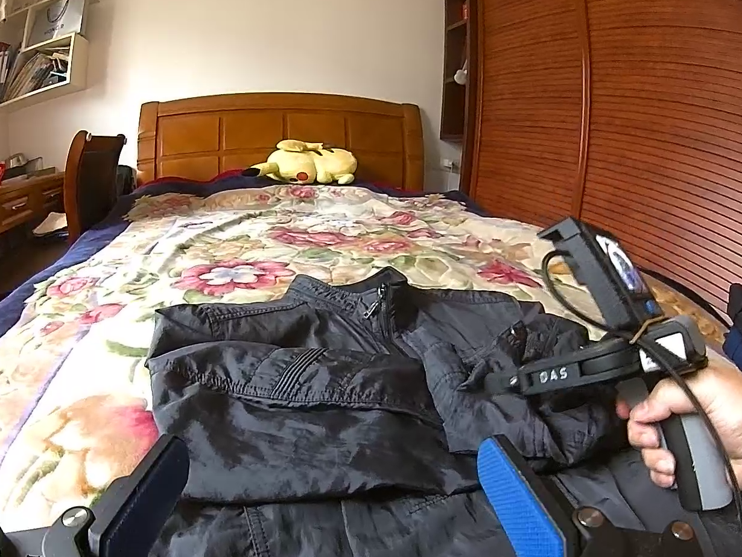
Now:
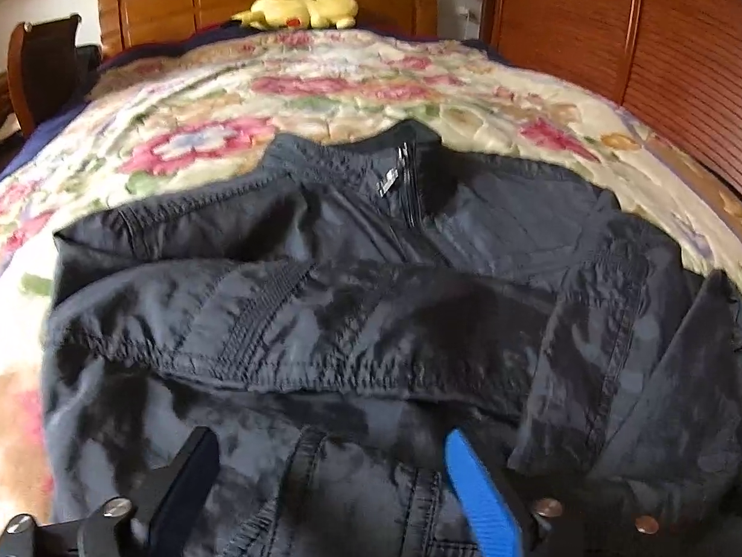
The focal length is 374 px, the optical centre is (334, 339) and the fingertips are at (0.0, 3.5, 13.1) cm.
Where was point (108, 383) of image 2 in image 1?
[202, 394]
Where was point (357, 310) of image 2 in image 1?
[350, 370]
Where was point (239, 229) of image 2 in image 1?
[278, 331]
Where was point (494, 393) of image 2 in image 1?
[429, 412]
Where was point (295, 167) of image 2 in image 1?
[310, 299]
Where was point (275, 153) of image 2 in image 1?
[296, 289]
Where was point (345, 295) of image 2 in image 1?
[344, 363]
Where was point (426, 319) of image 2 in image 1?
[389, 375]
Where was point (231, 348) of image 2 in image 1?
[280, 384]
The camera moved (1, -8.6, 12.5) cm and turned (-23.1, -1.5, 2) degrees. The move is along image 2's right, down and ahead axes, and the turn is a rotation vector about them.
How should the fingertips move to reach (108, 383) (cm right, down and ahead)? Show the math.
Match in image 1: (202, 394)
Lens distortion: large, but it has little effect on this depth
Corrected for the turn = (202, 394) rotated by (23.1, 1.5, -2) degrees = (210, 245)
Shift in y = 245 − 383 = -138 px
Pixels from centre = 245 − 339 = -94 px
Depth = (focal length × move down − pixels from centre × move ahead) / shift = (374 × (-8.6) − (-94) × 12.5) / (-138) = (-3216.4 − (-1175)) / (-138) = -2041.4 / (-138) = 14.8 cm
Right of the camera ≈ -10.3 cm
Down from the camera ≈ 2.0 cm
From the fingertips = (right, down, depth) − fingertips = (-10.3, 2.0, 14.8) − (0.0, 3.5, 13.1) = (-10.3, -1.5, 1.7) cm
If I closed now, would that point be between the fingertips? no
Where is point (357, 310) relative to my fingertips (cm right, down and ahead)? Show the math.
Match in image 1: (350, 370)
Lens distortion: small
Corrected for the turn = (350, 370) rotated by (23.1, 1.5, -2) degrees = (359, 214)
Shift in y = 214 − 310 = -96 px
Pixels from centre = 214 − 339 = -125 px
Depth = (focal length × move down − pixels from centre × move ahead) / shift = (374 × (-8.6) − (-125) × 12.5) / (-96) = (-3216.4 − (-1562.5)) / (-96) = -1653.9 / (-96) = 17.2 cm
Right of the camera = (x − centre x) × depth / focal length = (357 − 334) × 17.2 / 374 = 1.1 cm
Down from the camera = (y − centre y) × depth / focal length = (310 − 339) × 17.2 / 374 = -1.3 cm
From the fingertips = (right, down, depth) − fingertips = (1.1, -1.3, 17.2) − (0.0, 3.5, 13.1) = (1.1, -4.8, 4.1) cm
If I closed now, would that point be between the fingertips? no
